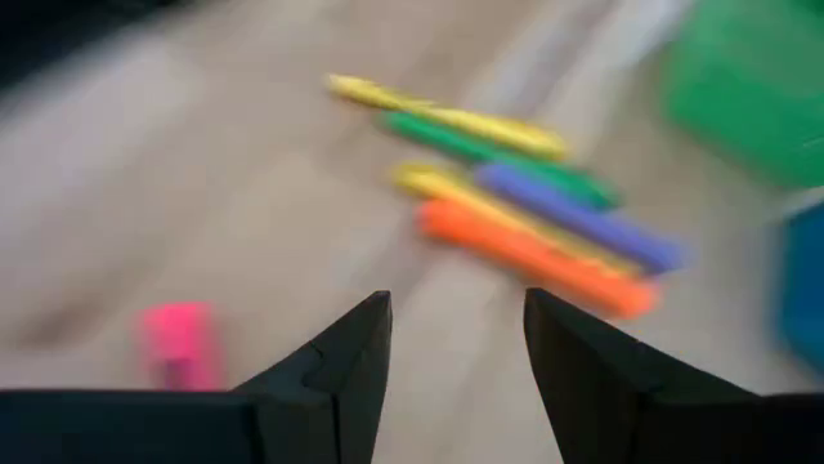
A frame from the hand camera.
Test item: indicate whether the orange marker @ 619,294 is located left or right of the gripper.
From what I can see, right.
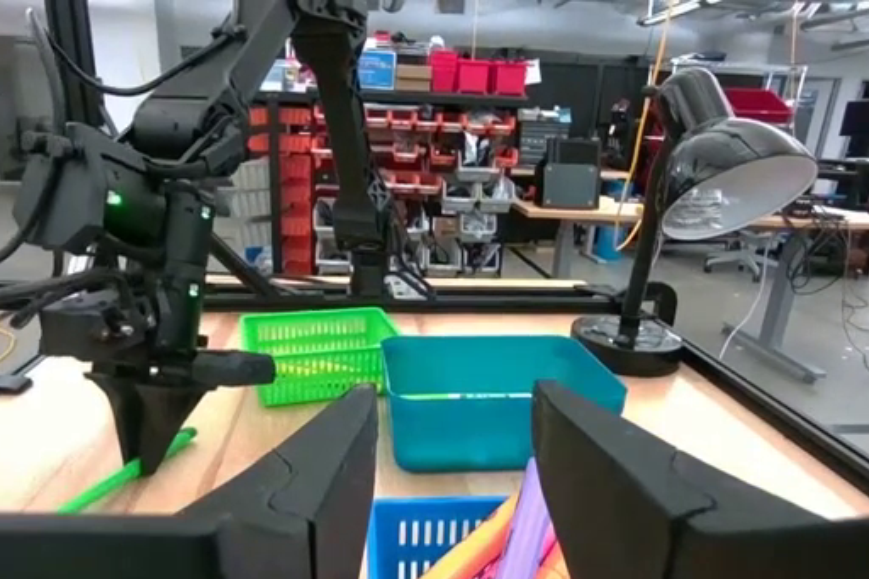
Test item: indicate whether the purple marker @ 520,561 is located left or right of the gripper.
From what I can see, right.
